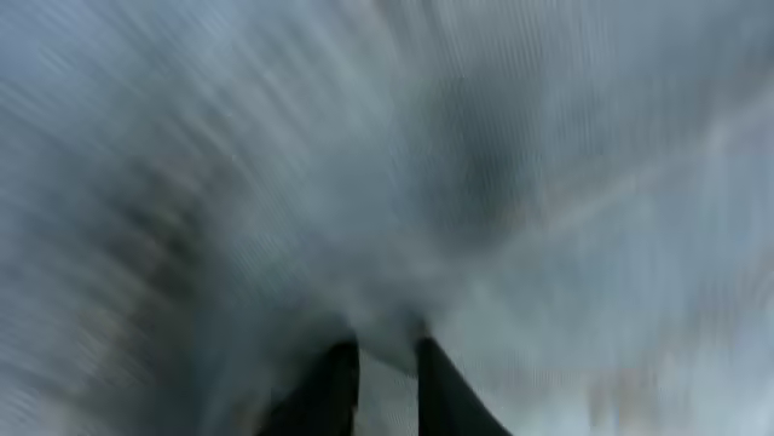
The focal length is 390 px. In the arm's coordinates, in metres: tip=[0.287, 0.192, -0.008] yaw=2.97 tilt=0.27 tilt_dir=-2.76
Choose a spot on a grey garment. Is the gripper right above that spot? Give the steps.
Grey garment: pixel (305, 171)
Spot straight below the gripper: (376, 336)
Error right in the image ≈ -0.016 m
Error up in the image ≈ 0.045 m
Image right, in the arm's axes = (cos(yaw), sin(yaw)) = (cos(2.97), sin(2.97)) = (-0.985, 0.171)
Image up, in the arm's axes = (-sin(yaw), cos(yaw)) = (-0.171, -0.985)
Move = error right × image right + error up × image up = -0.016 × (-0.985, 0.171) + 0.045 × (-0.171, -0.985) = (0.008, -0.047) m
Goal = tip + move = (0.287, 0.192) + (0.008, -0.047) = (0.295, 0.145) m
Distance to move = √(0.008² + (-0.047)²) = 0.048 m
Lined up (within 0.02 m)? 0.048 ≥ 0.02, so no
